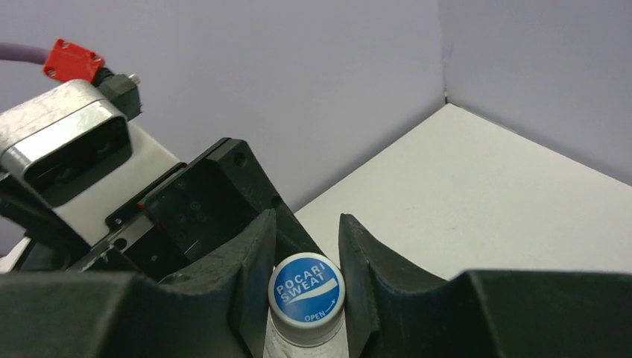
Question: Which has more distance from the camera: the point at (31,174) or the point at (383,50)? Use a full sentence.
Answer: Between the point at (383,50) and the point at (31,174), the more distant from the lens is the point at (383,50).

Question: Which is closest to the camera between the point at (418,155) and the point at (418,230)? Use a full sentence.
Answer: Between the point at (418,155) and the point at (418,230), the one that comes first in depth is the point at (418,230).

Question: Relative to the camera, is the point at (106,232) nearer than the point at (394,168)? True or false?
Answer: True.

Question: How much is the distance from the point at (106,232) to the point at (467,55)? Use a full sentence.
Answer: Between the point at (106,232) and the point at (467,55), the distance is 79.6 cm.

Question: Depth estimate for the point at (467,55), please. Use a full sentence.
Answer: The range from the camera to the point at (467,55) is 73.4 cm.

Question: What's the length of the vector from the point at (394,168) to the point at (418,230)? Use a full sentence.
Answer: From the point at (394,168) to the point at (418,230) it is 19.1 cm.

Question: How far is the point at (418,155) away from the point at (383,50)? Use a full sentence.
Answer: From the point at (418,155) to the point at (383,50) it is 26.9 cm.

